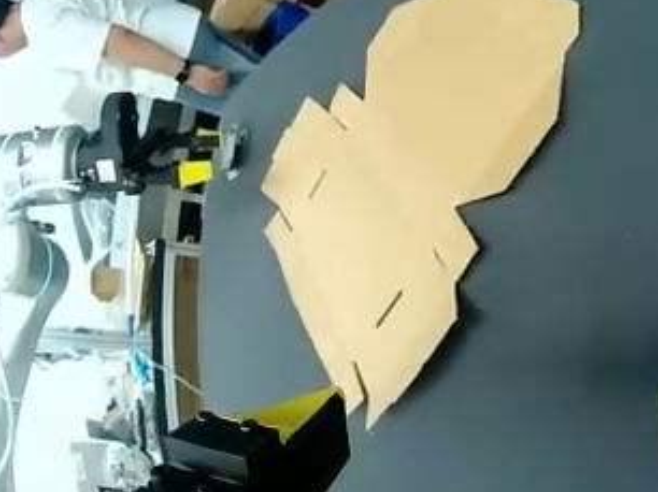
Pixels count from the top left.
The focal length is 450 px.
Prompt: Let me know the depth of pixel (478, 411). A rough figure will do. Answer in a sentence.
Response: It's 30 cm away.

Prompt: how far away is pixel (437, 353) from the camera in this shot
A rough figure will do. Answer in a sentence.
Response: It's roughly 33 cm from the lens.

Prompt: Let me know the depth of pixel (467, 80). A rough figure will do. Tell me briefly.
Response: Maybe 34 cm.

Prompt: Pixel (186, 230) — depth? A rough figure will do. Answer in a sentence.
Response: It's roughly 218 cm from the lens.

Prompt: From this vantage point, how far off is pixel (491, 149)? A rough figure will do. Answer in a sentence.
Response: I'd say 31 cm.

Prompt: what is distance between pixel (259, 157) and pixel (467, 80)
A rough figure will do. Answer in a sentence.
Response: They're about 41 cm apart.

